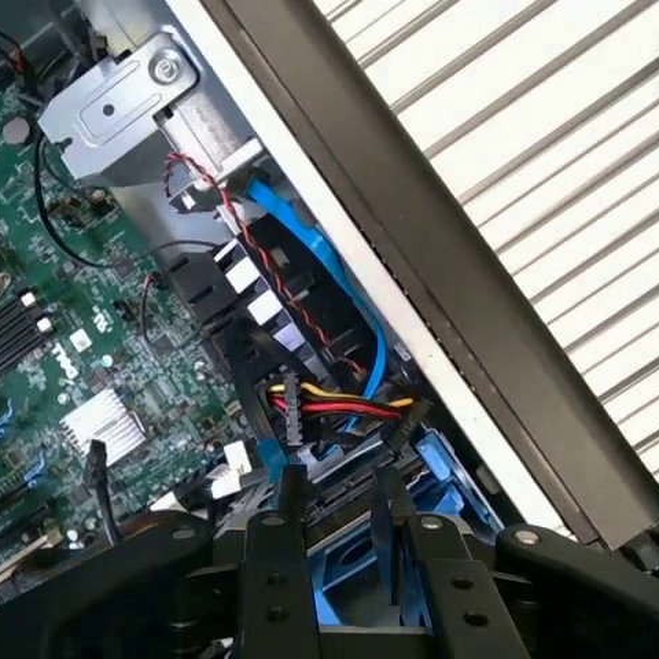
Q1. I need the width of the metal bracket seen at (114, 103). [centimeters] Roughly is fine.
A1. 5 cm

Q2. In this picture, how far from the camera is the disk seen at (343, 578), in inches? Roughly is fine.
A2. 9 in

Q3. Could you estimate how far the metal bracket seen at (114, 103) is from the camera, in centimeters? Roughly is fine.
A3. 28 cm

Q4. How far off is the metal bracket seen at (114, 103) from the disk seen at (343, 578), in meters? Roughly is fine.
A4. 0.26 m

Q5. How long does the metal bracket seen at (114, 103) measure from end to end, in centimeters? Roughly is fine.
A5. 8 cm

